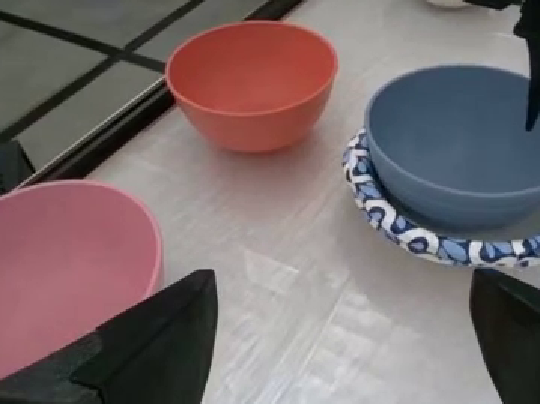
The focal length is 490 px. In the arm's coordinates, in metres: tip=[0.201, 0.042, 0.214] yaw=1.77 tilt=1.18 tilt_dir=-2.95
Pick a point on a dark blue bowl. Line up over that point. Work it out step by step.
Dark blue bowl: pixel (474, 144)
Going straight down, the gripper lands: below the image
Error right in the image ~ 0.142 m
Error up in the image ~ 0.276 m
Image right, in the arm's axes = (cos(yaw), sin(yaw)) = (cos(1.77), sin(1.77)) = (-0.198, 0.980)
Image up, in the arm's axes = (-sin(yaw), cos(yaw)) = (-0.980, -0.198)
Move = error right * image right + error up * image up = 0.142 * (-0.198, 0.980) + 0.276 * (-0.980, -0.198) = (-0.299, 0.085) m
Target = tip + move = (0.201, 0.042) + (-0.299, 0.085) = (-0.098, 0.127) m
Length of the move = sqrt((-0.299)**2 + 0.085**2) = 0.311 m
Lined up to begin with (within 0.02 m)? 0.311 >= 0.02, so no
